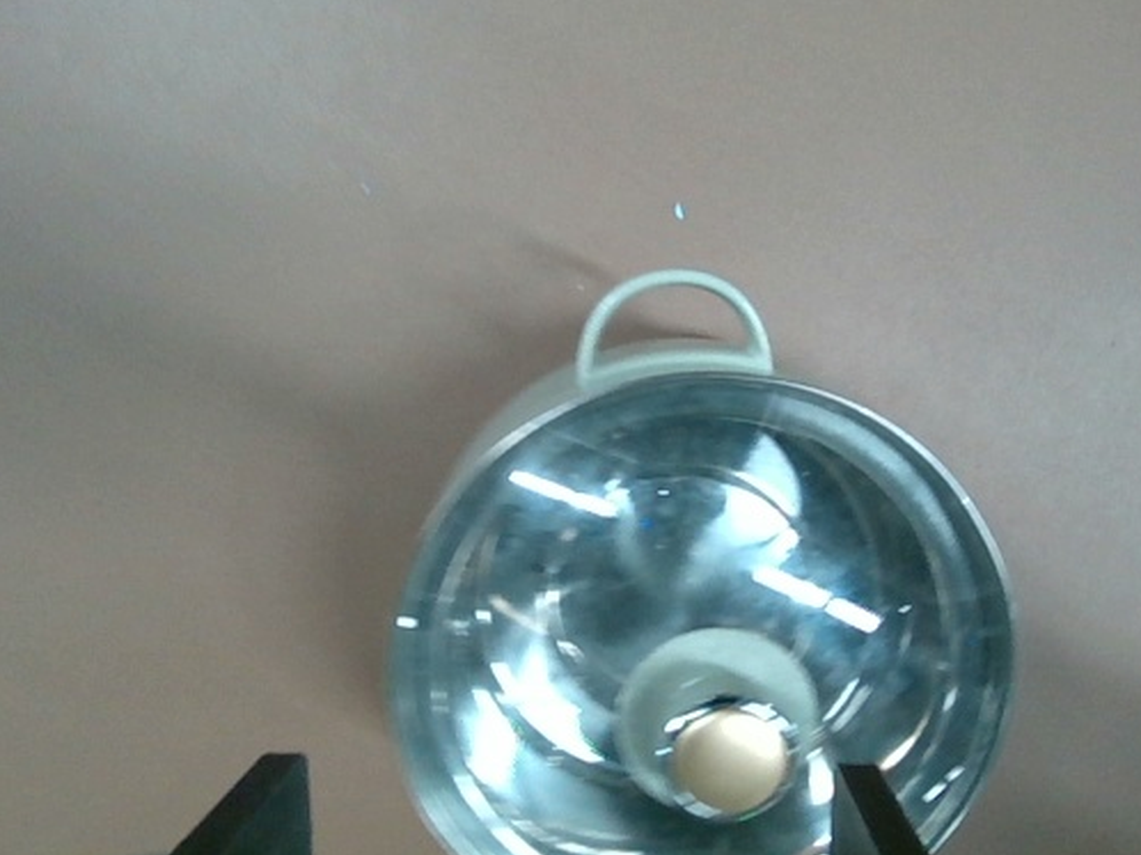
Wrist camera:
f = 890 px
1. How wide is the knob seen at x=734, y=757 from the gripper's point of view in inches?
1.4
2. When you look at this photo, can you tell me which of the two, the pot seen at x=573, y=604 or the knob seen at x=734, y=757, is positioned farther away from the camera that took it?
pot
